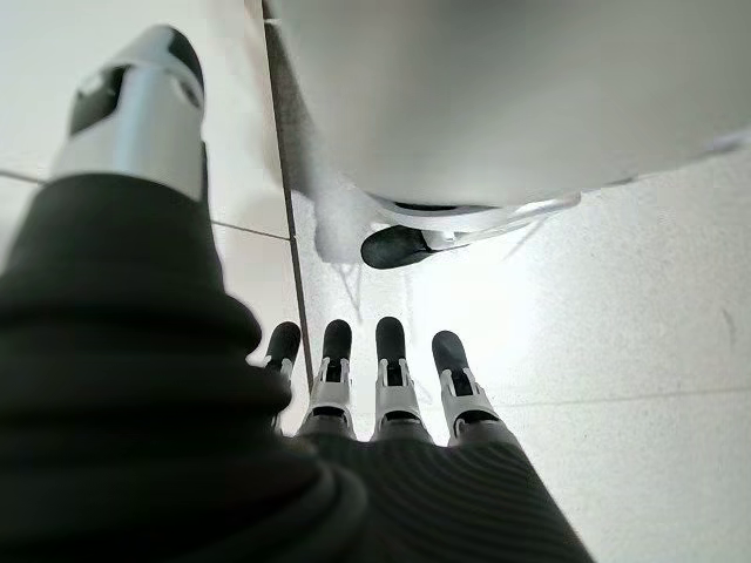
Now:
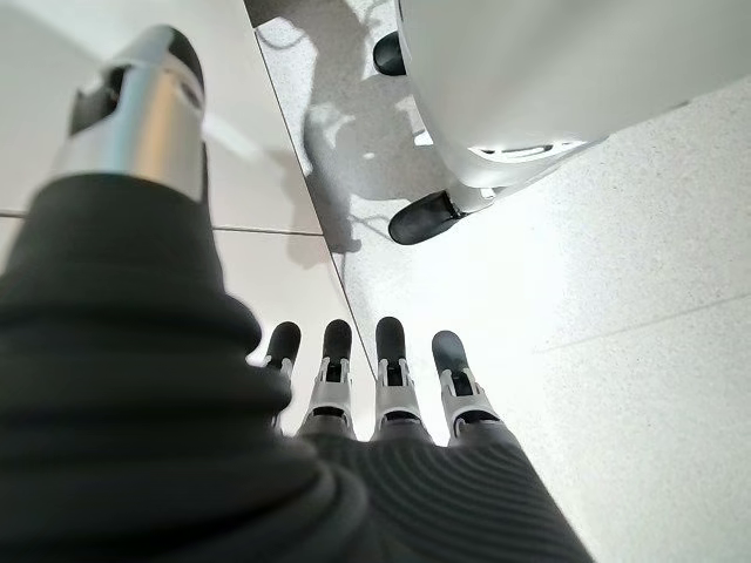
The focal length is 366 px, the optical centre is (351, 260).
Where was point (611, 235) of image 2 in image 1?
[581, 302]
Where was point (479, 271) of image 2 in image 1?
[443, 311]
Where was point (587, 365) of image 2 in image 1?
[533, 430]
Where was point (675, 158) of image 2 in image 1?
[658, 239]
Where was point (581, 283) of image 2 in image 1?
[542, 344]
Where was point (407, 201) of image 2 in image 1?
[386, 225]
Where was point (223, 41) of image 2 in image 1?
[224, 26]
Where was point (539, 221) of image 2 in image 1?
[512, 272]
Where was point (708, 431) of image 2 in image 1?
[644, 525]
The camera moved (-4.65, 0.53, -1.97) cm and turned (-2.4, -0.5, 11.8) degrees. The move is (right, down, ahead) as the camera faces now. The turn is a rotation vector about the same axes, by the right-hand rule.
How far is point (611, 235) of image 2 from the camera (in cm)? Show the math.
Match in image 1: (581, 302)
Lens distortion: too large to triangulate
Estimated depth ≈ 56.9 cm
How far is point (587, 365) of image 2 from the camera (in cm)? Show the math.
Match in image 1: (533, 430)
Lens distortion: too large to triangulate
Estimated depth ≈ 57.4 cm
